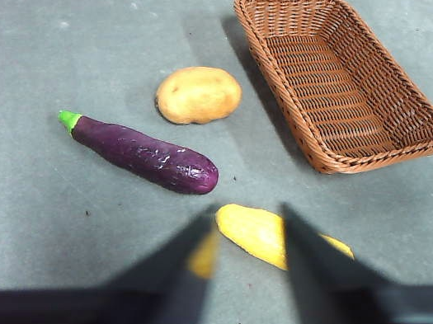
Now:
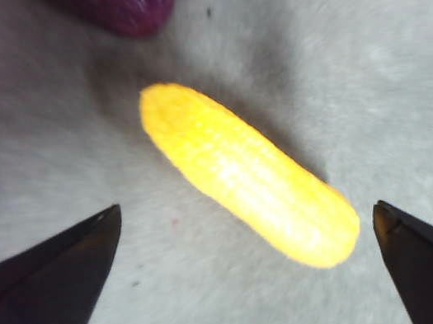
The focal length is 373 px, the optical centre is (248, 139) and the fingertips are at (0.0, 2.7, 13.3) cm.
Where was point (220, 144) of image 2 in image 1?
[255, 221]
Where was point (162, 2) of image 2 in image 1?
[214, 172]
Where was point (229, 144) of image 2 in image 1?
[259, 220]
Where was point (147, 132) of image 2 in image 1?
[222, 229]
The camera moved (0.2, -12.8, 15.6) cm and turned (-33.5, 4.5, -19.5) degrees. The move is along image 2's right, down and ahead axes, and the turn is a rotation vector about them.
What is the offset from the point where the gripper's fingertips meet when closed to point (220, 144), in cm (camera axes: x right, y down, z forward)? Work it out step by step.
Same point in image 1: (255, 221)
Lens distortion: small
With the camera's turn undone = (255, 221) rotated by (33.5, -4.5, 19.5) degrees = (235, -9)
Disparity in y = -9 − 144 = -153 px
Pixels from centre = -9 − 139 = -148 px
Depth = (focal length × move down − pixels from centre × move ahead) / disparity = (373 × (-12.8) − (-148) × 15.6) / (-153) = (-4774.4 − (-2308.8)) / (-153) = -2465.6 / (-153) = 16.1 cm
Right of the camera = (x − centre x) × depth / focal length = (220 − 248) × 16.1 / 373 = -1.2 cm
Down from the camera = (y − centre y) × depth / focal length = (144 − 139) × 16.1 / 373 = 0.2 cm
Offset = (right, down, depth) − fingertips = (-1.2, 0.2, 16.1) − (0.0, 2.7, 13.3) = (-1.2, -2.5, 2.8) cm
Between the fingers? no
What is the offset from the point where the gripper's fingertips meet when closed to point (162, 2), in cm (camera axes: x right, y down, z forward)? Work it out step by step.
Same point in image 1: (214, 172)
Lens distortion: small
With the camera's turn undone = (214, 172) rotated by (33.5, -4.5, 19.5) degrees = (208, -82)
Disparity in y = -82 − 2 = -84 px
Pixels from centre = -82 − 139 = -221 px
Depth = (focal length × move down − pixels from centre × move ahead) / disparity = (373 × (-12.8) − (-221) × 15.6) / (-84) = (-4774.4 − (-3447.6)) / (-84) = -1326.8 / (-84) = 15.8 cm
Right of the camera = (x − centre x) × depth / focal length = (162 − 248) × 15.8 / 373 = -3.6 cm
Down from the camera = (y − centre y) × depth / focal length = (2 − 139) × 15.8 / 373 = -5.8 cm
Offset = (right, down, depth) − fingertips = (-3.6, -5.8, 15.8) − (0.0, 2.7, 13.3) = (-3.6, -8.5, 2.5) cm
Between the fingers? no
